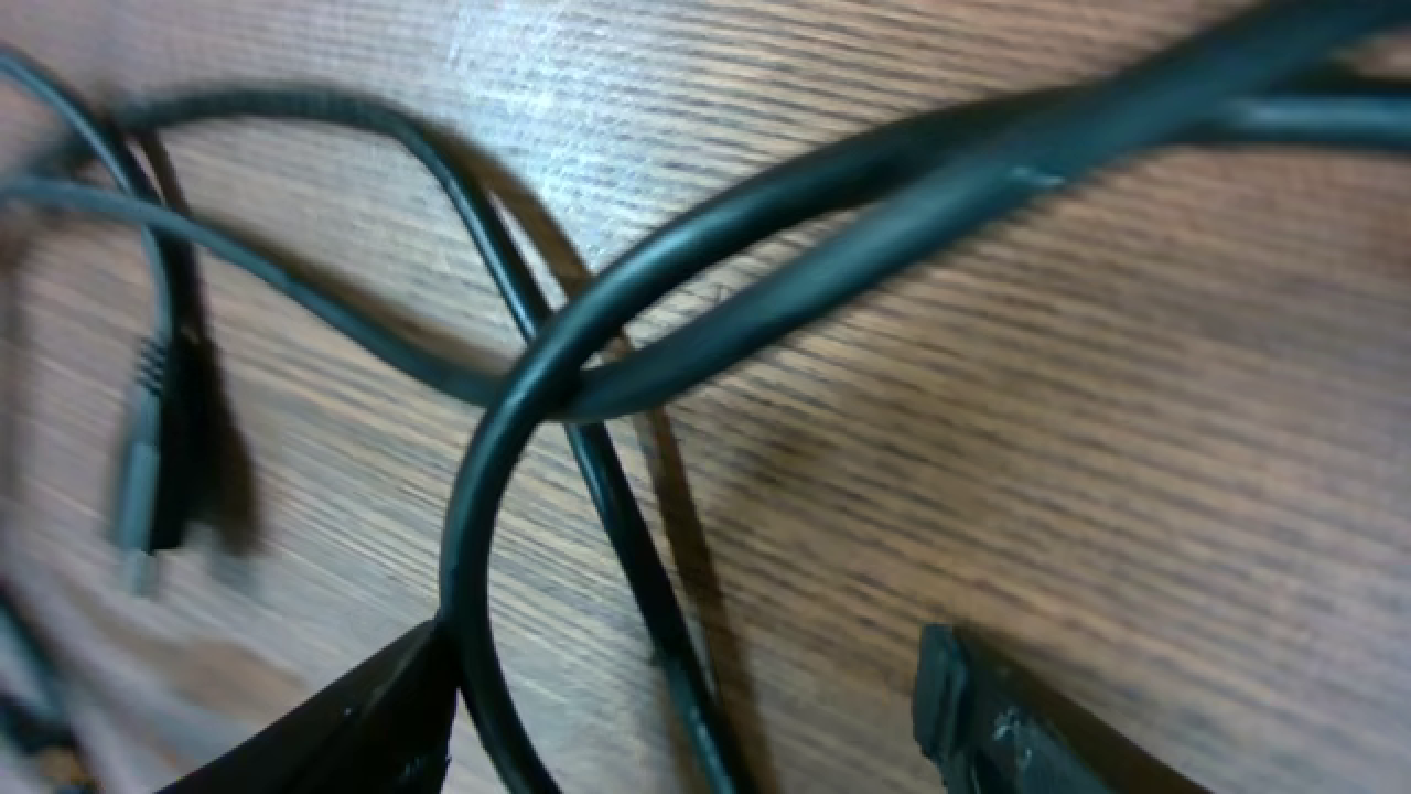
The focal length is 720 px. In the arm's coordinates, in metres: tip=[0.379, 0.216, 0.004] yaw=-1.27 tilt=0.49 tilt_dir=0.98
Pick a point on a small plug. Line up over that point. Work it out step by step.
Small plug: pixel (159, 466)
Spot straight below the gripper: (731, 615)
Error right in the image ≈ -0.116 m
Error up in the image ≈ 0.018 m
Image right, in the arm's axes = (cos(yaw), sin(yaw)) = (cos(-1.27), sin(-1.27)) = (0.296, -0.955)
Image up, in the arm's axes = (-sin(yaw), cos(yaw)) = (0.955, 0.296)
Move = error right · image right + error up · image up = -0.116 · (0.296, -0.955) + 0.018 · (0.955, 0.296) = (-0.017, 0.116) m
Target = tip + move = (0.379, 0.216) + (-0.017, 0.116) = (0.362, 0.332) m
Length of the move = √((-0.017)² + 0.116²) = 0.117 m
Already lined up (within 0.02 m)? 0.117 ≥ 0.02, so no
